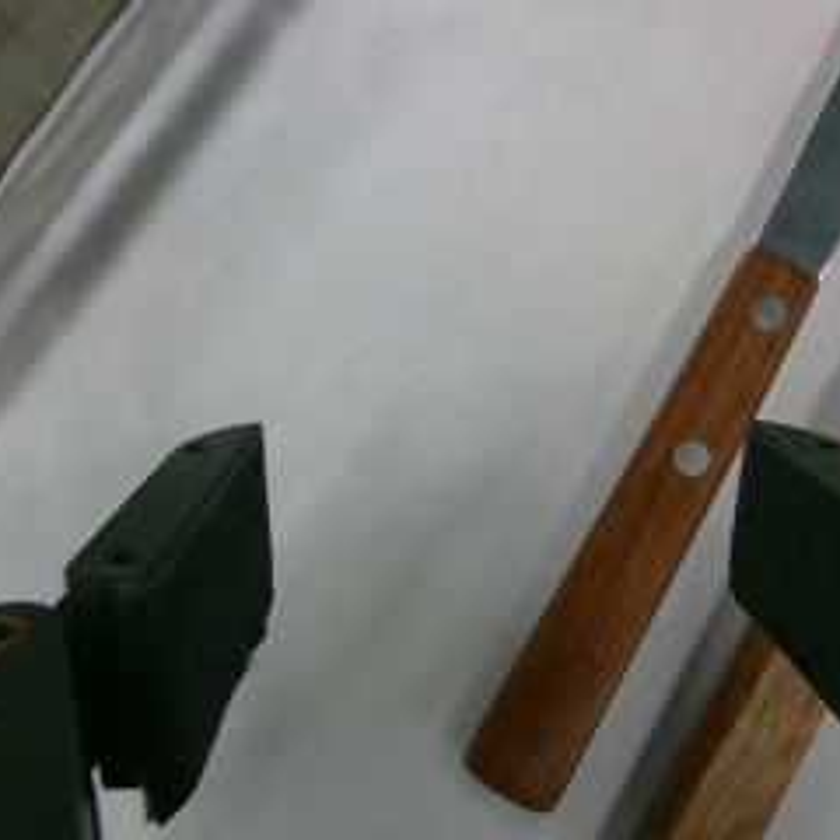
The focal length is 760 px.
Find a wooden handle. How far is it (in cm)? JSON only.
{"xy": [537, 729], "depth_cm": 12.1}
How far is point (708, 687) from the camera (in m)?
0.13
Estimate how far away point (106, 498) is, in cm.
13.1
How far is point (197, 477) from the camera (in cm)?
8.1
